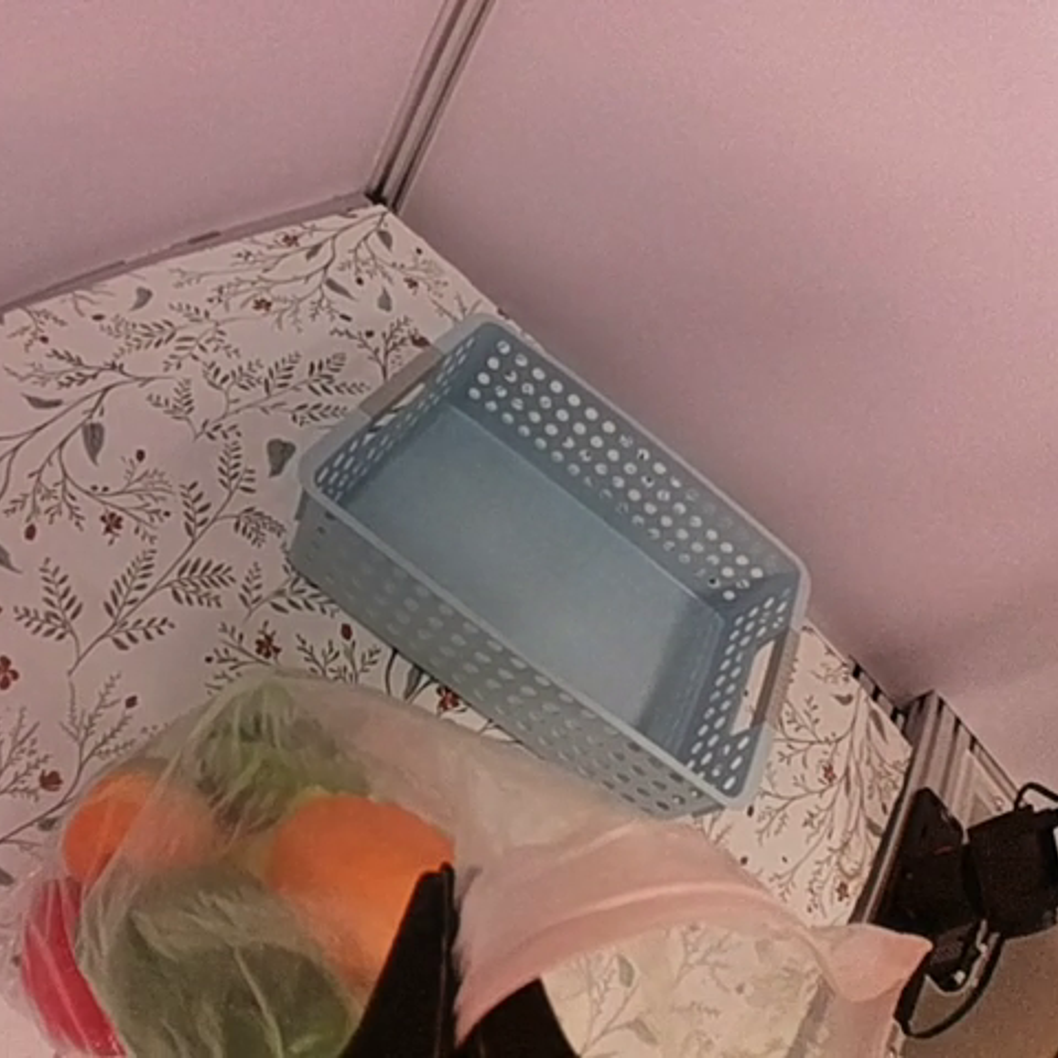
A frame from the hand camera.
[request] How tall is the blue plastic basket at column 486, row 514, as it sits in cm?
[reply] ~8.1 cm
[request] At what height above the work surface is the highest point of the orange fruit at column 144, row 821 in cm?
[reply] ~10.3 cm
